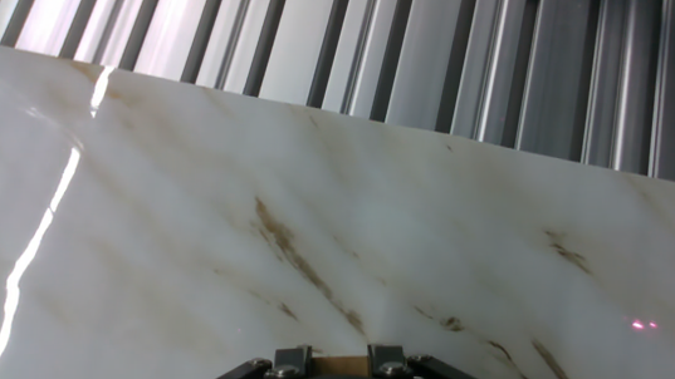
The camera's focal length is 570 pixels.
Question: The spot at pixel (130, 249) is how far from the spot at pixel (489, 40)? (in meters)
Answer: About 0.251 m.

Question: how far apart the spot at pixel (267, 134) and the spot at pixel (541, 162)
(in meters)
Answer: About 0.163 m.

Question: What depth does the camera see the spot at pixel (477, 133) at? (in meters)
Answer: About 0.339 m.

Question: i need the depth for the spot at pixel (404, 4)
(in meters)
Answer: About 0.367 m.

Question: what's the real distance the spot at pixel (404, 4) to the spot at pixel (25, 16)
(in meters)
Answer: About 0.245 m.

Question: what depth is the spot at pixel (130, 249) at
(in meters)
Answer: About 0.327 m.

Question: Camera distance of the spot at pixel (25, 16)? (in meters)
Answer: About 0.375 m.

